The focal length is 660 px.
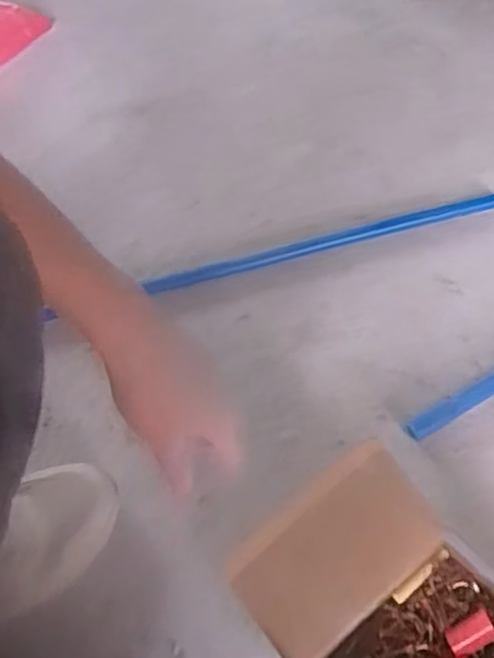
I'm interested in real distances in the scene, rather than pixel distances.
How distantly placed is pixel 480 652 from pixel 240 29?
0.986 m

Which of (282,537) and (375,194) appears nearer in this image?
(282,537)

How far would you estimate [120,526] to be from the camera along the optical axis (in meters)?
0.718

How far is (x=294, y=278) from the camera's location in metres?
0.844

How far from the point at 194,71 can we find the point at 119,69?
12.7 cm

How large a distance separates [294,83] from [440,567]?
29.55 inches

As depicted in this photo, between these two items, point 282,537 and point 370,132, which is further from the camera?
point 370,132

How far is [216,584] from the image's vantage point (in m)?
0.692

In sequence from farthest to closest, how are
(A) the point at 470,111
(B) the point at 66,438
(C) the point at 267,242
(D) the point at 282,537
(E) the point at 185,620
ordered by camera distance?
(A) the point at 470,111
(C) the point at 267,242
(B) the point at 66,438
(E) the point at 185,620
(D) the point at 282,537

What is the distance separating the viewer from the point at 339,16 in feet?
3.661

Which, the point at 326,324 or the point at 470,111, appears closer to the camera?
the point at 326,324

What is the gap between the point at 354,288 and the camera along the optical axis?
831 millimetres

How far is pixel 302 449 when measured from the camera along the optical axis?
738 millimetres

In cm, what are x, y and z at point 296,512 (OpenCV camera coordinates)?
(4.7, 16.3, 62.1)

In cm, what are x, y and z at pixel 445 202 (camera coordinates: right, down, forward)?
(27.3, -17.4, 87.3)

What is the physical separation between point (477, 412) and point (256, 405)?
0.245 meters

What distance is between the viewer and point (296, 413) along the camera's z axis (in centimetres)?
75.6

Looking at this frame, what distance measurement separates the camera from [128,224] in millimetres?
902

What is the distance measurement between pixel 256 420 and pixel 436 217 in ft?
1.204

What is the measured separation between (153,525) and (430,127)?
672 millimetres

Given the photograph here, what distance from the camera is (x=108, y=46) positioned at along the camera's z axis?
3.702 ft

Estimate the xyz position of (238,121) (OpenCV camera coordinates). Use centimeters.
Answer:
(-1.2, -32.8, 101.0)

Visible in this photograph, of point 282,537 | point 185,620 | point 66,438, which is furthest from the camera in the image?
point 66,438
